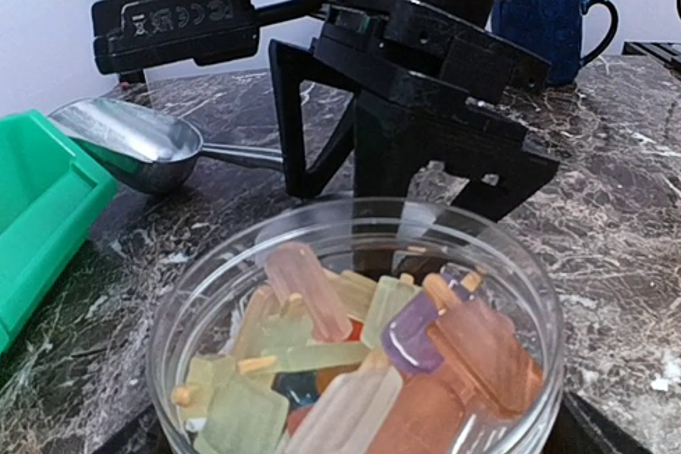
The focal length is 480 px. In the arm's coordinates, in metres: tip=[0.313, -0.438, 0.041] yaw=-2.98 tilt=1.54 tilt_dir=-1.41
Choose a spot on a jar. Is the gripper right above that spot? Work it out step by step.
Jar: pixel (361, 236)
Going straight down, the gripper lands at: (366, 429)
Error right in the image: about 0.002 m
Error up in the image: about 0.043 m
Image right, in the arm's axes = (cos(yaw), sin(yaw)) = (cos(-2.98), sin(-2.98)) = (-0.987, -0.161)
Image up, in the arm's axes = (-sin(yaw), cos(yaw)) = (0.161, -0.987)
Move = error right * image right + error up * image up = 0.002 * (-0.987, -0.161) + 0.043 * (0.161, -0.987) = (0.005, -0.043) m
Target = tip + move = (0.313, -0.438) + (0.005, -0.043) = (0.318, -0.481) m
Distance to move = sqrt(0.005^2 + (-0.043)^2) = 0.043 m
Lined up (within 0.02 m)? 0.043 >= 0.02, so no
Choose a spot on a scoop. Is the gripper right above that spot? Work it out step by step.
Scoop: pixel (151, 149)
Going straight down, the gripper lands at: (366, 429)
Error right in the image: about -0.125 m
Error up in the image: about 0.189 m
Image right, in the arm's axes = (cos(yaw), sin(yaw)) = (cos(-2.98), sin(-2.98)) = (-0.987, -0.161)
Image up, in the arm's axes = (-sin(yaw), cos(yaw)) = (0.161, -0.987)
Move = error right * image right + error up * image up = -0.125 * (-0.987, -0.161) + 0.189 * (0.161, -0.987) = (0.154, -0.166) m
Target = tip + move = (0.313, -0.438) + (0.154, -0.166) = (0.467, -0.604) m
Distance to move = sqrt(0.154^2 + (-0.166)^2) = 0.226 m
Lined up (within 0.02 m)? 0.226 >= 0.02, so no
